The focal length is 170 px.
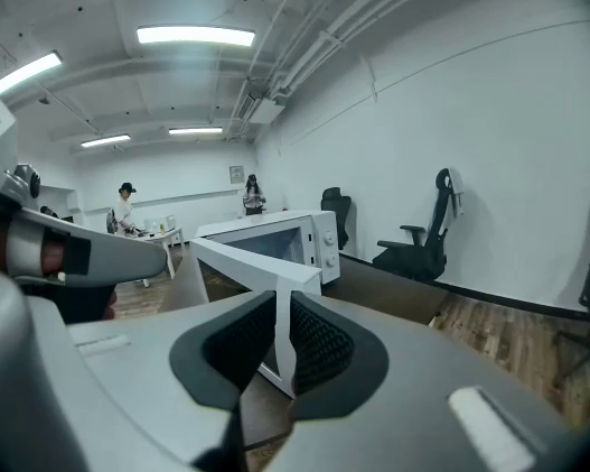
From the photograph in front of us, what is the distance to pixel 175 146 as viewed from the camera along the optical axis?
12.327 feet

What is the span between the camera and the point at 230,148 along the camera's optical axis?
4592 millimetres

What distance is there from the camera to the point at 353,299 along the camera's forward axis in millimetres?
486

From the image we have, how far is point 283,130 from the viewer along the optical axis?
3.279 meters

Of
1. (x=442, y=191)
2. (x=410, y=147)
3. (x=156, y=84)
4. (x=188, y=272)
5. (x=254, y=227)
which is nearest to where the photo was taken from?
(x=254, y=227)

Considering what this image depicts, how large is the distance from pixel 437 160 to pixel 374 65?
131.8 cm

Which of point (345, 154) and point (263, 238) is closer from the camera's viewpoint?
point (263, 238)

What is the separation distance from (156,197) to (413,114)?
5.687 m

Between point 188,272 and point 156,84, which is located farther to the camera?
point 156,84

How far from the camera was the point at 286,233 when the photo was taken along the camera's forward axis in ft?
2.014

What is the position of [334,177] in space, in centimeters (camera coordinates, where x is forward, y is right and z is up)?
(241.6, 59.7, 86.4)

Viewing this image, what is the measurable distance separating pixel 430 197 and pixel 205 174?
5184 mm

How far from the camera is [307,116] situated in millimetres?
2526

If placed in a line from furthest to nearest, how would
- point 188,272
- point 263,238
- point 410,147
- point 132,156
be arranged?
1. point 132,156
2. point 410,147
3. point 188,272
4. point 263,238

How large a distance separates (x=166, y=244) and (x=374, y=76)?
3500 millimetres

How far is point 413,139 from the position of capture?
51.57 inches

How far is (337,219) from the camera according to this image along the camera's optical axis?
2215mm

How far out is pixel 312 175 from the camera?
2.834 m

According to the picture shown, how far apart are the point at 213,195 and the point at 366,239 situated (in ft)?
14.350

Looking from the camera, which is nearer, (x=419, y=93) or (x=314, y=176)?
(x=419, y=93)

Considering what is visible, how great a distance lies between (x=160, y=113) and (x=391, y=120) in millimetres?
4483

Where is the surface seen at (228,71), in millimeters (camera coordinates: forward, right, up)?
(1871, -1063, 2646)

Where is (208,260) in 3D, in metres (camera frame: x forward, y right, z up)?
(0.303, -0.163, -0.050)
